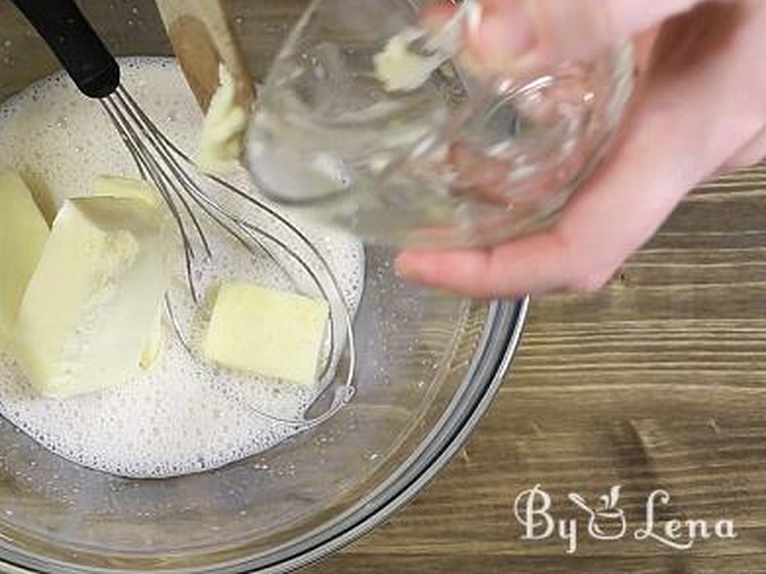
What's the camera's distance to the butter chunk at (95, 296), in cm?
64.4 cm
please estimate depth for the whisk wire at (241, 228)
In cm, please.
69.2 cm
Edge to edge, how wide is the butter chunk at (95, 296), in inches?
1.6 in
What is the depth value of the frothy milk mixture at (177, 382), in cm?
68.3 cm
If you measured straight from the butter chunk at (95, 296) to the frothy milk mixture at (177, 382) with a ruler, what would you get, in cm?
5.5 cm
